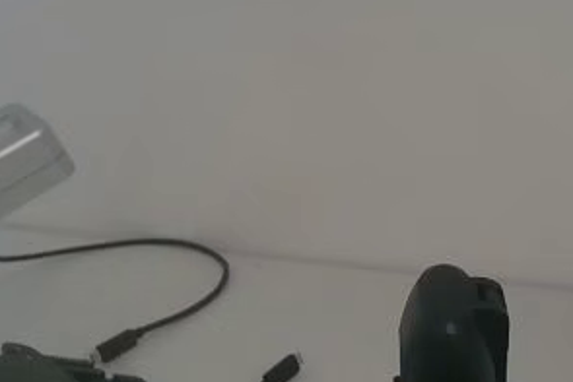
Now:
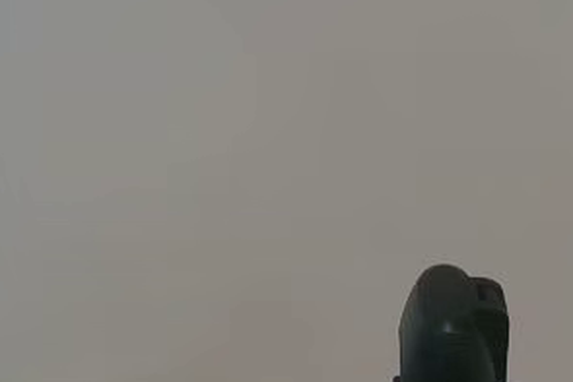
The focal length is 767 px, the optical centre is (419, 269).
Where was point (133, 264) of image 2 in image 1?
[21, 57]
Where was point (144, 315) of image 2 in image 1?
[32, 118]
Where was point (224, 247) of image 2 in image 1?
[129, 44]
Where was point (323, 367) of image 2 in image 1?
[232, 188]
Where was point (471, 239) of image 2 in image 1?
[404, 56]
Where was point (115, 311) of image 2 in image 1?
out of view
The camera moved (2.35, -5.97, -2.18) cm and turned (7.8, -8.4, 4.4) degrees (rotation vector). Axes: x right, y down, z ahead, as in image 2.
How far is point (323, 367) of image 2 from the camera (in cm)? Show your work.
In image 1: (232, 188)
Lens distortion: small
Without the rotation = (232, 188) rotated by (-7.8, 8.4, -4.4) degrees = (347, 303)
Shift in y = 303 - 367 = -64 px
Pixels from centre = 303 - 269 = 34 px
Depth = (focal length · move down - pixels from centre · move ahead) / shift = (767 · (-5.97) - 34 · (-2.18)) / (-64) = (-4578.99 - (-74.12)) / (-64) = -4504.87 / (-64) = 70.4 cm
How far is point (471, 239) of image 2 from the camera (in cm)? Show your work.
In image 1: (404, 56)
Lens distortion: small
Without the rotation = (404, 56) rotated by (-7.8, 8.4, -4.4) degrees = (504, 162)
Shift in y = 162 - 239 = -77 px
Pixels from centre = 162 - 269 = -107 px
Depth = (focal length · move down - pixels from centre · move ahead) / shift = (767 · (-5.97) - (-107) · (-2.18)) / (-77) = (-4578.99 - 233.26) / (-77) = -4812.25 / (-77) = 62.5 cm
